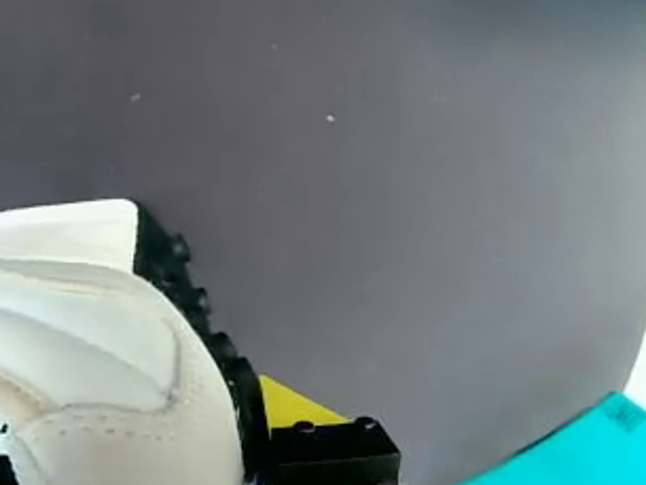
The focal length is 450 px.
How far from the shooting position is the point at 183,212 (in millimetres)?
184

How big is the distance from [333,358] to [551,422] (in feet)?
0.921

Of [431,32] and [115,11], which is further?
[431,32]

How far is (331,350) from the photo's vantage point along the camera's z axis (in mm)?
235

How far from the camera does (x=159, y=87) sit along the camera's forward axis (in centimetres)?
16.4

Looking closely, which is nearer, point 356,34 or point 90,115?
point 90,115

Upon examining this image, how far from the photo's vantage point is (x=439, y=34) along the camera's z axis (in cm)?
20.7

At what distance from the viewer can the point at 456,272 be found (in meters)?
0.253

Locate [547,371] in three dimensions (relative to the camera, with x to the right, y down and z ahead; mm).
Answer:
(194, 107, 332)

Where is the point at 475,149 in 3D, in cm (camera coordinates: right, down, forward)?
(8.6, -4.9, 23.4)

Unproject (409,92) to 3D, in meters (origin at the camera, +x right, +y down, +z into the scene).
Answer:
(0.045, -0.072, 0.209)

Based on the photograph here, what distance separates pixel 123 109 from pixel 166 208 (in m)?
0.046

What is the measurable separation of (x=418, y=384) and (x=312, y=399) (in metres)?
0.073

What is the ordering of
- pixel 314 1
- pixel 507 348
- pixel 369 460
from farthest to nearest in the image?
pixel 507 348 > pixel 314 1 > pixel 369 460

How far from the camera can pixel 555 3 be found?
0.235 m

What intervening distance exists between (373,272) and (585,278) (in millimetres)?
209

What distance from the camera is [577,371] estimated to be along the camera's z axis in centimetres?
35.8

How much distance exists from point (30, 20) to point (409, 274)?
0.722 ft

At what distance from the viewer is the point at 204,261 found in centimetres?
19.4

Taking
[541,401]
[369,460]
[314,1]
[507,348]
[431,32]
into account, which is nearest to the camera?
[369,460]

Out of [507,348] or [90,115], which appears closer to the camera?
[90,115]

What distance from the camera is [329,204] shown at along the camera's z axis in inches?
8.23

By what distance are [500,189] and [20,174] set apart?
25.0 centimetres
